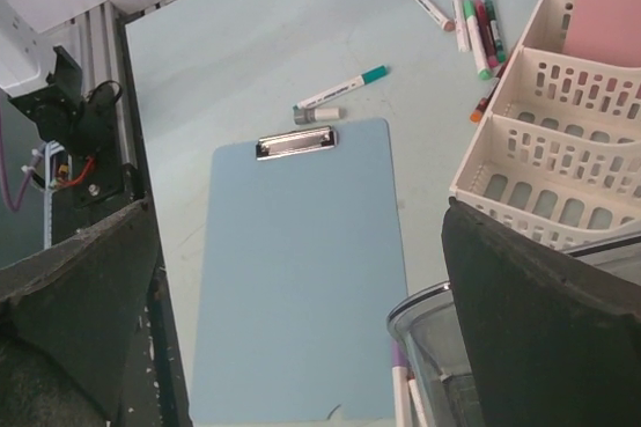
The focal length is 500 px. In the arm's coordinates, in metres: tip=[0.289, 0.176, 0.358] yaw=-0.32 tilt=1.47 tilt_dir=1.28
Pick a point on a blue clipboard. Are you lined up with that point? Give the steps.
Blue clipboard: at (304, 264)
Going straight down, the gripper lands at: (409, 382)
Offset right in the picture ≈ -0.095 m
Offset up in the picture ≈ 0.117 m
Picture right, in the arm's axes = (cos(yaw), sin(yaw)) = (cos(-0.32), sin(-0.32)) = (0.949, -0.315)
Picture up, in the arm's axes = (-sin(yaw), cos(yaw)) = (0.315, 0.949)
Move = offset right · picture right + offset up · picture up = -0.095 · (0.949, -0.315) + 0.117 · (0.315, 0.949) = (-0.053, 0.141) m
Target = tip + move = (0.289, 0.176) + (-0.053, 0.141) = (0.236, 0.317) m
Distance to move = √((-0.053)² + 0.141²) = 0.151 m
Lined up (within 0.02 m)? 0.151 ≥ 0.02, so no
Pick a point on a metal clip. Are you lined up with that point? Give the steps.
Metal clip: at (311, 139)
Going straight down, the gripper lands at: (409, 382)
Offset right in the picture ≈ -0.084 m
Offset up in the picture ≈ 0.267 m
Picture right, in the arm's axes = (cos(yaw), sin(yaw)) = (cos(-0.32), sin(-0.32)) = (0.949, -0.315)
Picture up, in the arm's axes = (-sin(yaw), cos(yaw)) = (0.315, 0.949)
Move = offset right · picture right + offset up · picture up = -0.084 · (0.949, -0.315) + 0.267 · (0.315, 0.949) = (0.004, 0.280) m
Target = tip + move = (0.289, 0.176) + (0.004, 0.280) = (0.293, 0.456) m
Distance to move = √(0.004² + 0.280²) = 0.280 m
Lined up (within 0.02 m)? 0.280 ≥ 0.02, so no
